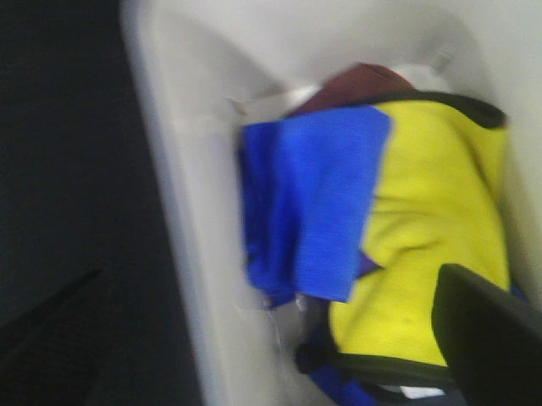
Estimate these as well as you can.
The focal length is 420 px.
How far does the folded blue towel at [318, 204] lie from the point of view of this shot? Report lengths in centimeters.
Approx. 33.1 cm
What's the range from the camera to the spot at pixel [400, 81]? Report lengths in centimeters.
Approx. 43.7 cm
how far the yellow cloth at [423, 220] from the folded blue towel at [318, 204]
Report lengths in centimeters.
Approx. 10.1 cm
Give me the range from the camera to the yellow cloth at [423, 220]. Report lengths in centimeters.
Approx. 36.5 cm
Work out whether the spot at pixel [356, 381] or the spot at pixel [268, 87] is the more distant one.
The spot at pixel [268, 87]
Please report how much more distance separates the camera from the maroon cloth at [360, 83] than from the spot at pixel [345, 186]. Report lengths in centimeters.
Approx. 10.5 cm
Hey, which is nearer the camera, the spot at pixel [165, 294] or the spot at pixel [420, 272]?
The spot at pixel [420, 272]
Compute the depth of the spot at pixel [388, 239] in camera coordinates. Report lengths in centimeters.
Approx. 36.2 cm
